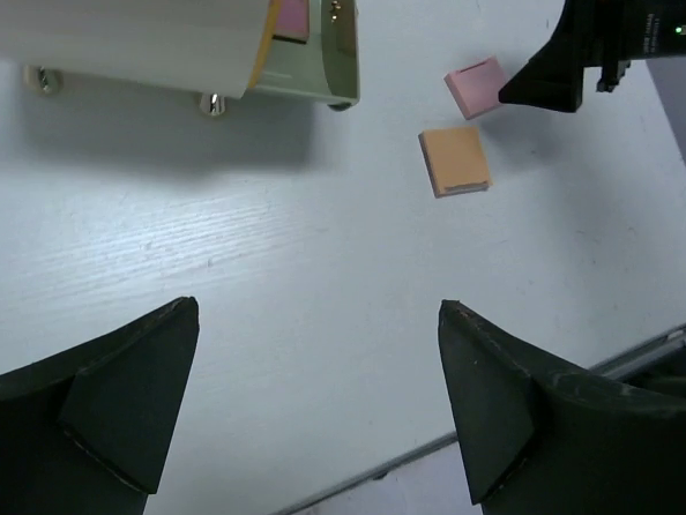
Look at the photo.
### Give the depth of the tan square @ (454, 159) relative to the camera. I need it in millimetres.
466mm

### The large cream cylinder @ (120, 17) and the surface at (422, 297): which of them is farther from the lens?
the surface at (422, 297)

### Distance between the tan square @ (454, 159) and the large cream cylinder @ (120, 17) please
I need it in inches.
13.6in

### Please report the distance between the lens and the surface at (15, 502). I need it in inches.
2.6in

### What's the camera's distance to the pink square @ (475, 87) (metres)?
0.499m

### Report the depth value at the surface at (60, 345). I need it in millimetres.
316mm

